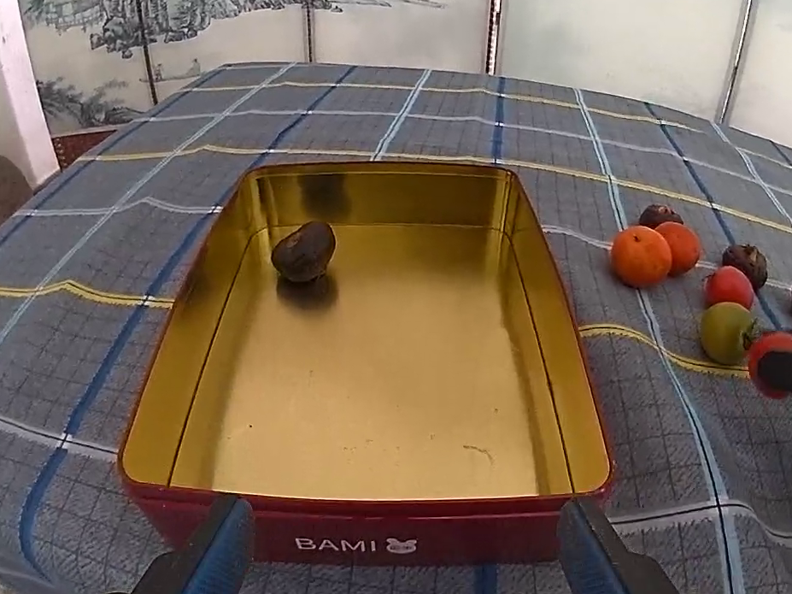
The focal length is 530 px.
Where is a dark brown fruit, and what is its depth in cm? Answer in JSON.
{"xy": [303, 255], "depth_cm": 29.3}
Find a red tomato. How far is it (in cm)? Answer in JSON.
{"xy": [777, 341], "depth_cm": 20.4}
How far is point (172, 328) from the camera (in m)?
0.215
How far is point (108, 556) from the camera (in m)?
0.186
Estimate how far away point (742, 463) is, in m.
0.221
